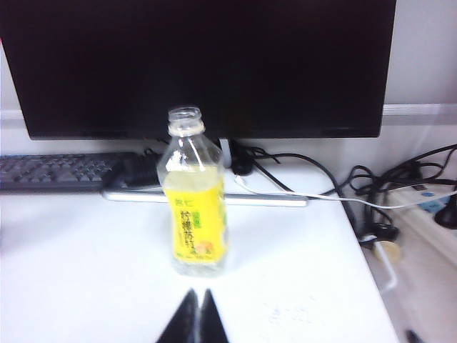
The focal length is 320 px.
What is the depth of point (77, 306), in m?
0.309
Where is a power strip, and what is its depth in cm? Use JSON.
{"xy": [416, 218], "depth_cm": 47.2}
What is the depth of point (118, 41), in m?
0.458
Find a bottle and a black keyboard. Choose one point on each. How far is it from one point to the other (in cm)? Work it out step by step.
Bottle: at (189, 167), depth: about 28.7 cm
Black keyboard: at (73, 171), depth: about 54.0 cm
Difference across the image: about 22.5 cm
Depth difference = 54.0 - 28.7 = 25.3 cm
Straight-line distance = sqrt(difference across the image^2 + depth difference^2) = sqrt(22.5^2 + 25.3^2) = 33.9 cm
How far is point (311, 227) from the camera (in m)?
0.407
